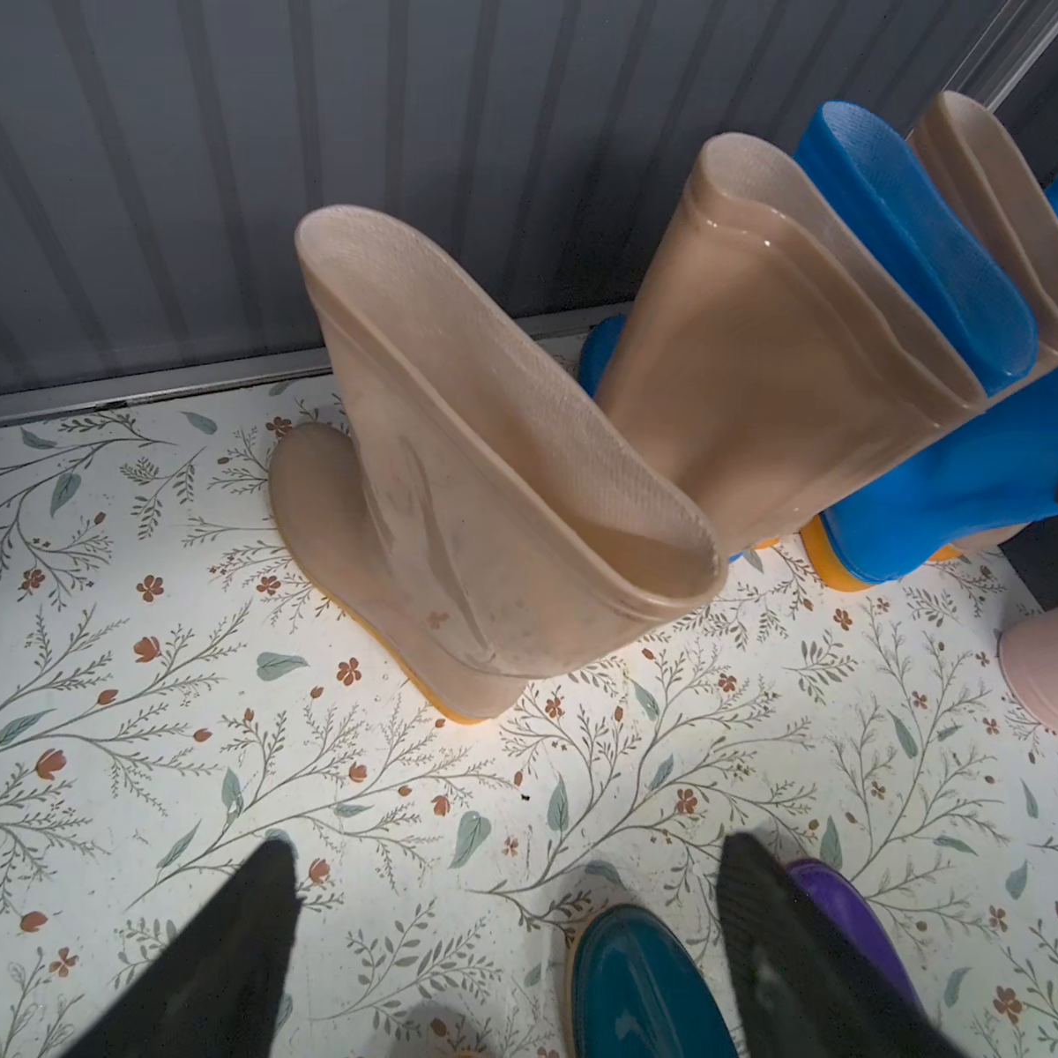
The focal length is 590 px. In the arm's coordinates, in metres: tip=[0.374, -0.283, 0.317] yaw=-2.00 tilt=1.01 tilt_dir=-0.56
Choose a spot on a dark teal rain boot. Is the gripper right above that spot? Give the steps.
Dark teal rain boot: pixel (641, 1004)
Where the gripper would land: (400, 887)
Gap right in the picture ~ 0.125 m
Gap up in the picture ~ -0.050 m
Picture right, in the arm's axes = (cos(yaw), sin(yaw)) = (cos(-2.00), sin(-2.00)) = (-0.416, -0.909)
Picture up, in the arm's axes = (-sin(yaw), cos(yaw)) = (0.909, -0.416)
Move = gap right * picture right + gap up * picture up = 0.125 * (-0.416, -0.909) + (-0.050) * (0.909, -0.416) = (-0.097, -0.093) m
Goal = tip + move = (0.374, -0.283) + (-0.097, -0.093) = (0.277, -0.376) m
Length of the move = sqrt((-0.097)**2 + (-0.093)**2) = 0.134 m
Lined up (within 0.02 m)? 0.134 >= 0.02, so no
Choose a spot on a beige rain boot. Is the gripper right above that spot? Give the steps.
Beige rain boot: pixel (782, 380)
Where the gripper would land: (400, 887)
Gap right in the picture ~ 0.145 m
Gap up in the picture ~ 0.185 m
Picture right, in the arm's axes = (cos(yaw), sin(yaw)) = (cos(-2.00), sin(-2.00)) = (-0.416, -0.909)
Picture up, in the arm's axes = (-sin(yaw), cos(yaw)) = (0.909, -0.416)
Move = gap right * picture right + gap up * picture up = 0.145 * (-0.416, -0.909) + 0.185 * (0.909, -0.416) = (0.108, -0.209) m
Goal = tip + move = (0.374, -0.283) + (0.108, -0.209) = (0.482, -0.492) m
Length of the move = sqrt(0.108**2 + (-0.209)**2) = 0.235 m
Lined up (within 0.02 m)? 0.235 >= 0.02, so no
